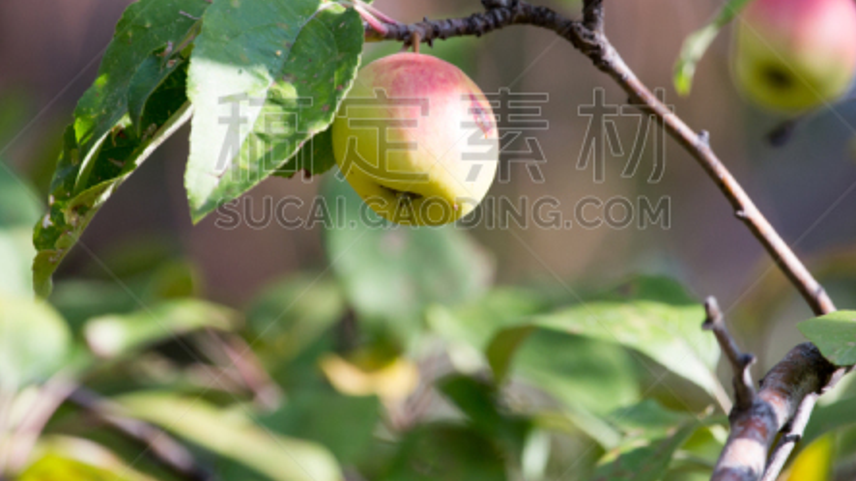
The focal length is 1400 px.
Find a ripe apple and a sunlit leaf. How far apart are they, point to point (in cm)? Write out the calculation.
Ripe apple: at (416, 140), depth ~ 37.5 cm
Sunlit leaf: at (122, 116), depth ~ 33.7 cm
Offset across the image ~ 7.0 cm
Depth offset = 37.5 - 33.7 = 3.8 cm
Distance = sqrt(offset across the image**2 + depth offset**2) = sqrt(7.0**2 + 3.8**2) = 8.0 cm
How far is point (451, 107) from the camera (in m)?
0.384
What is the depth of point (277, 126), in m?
0.318
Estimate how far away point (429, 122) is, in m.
0.379
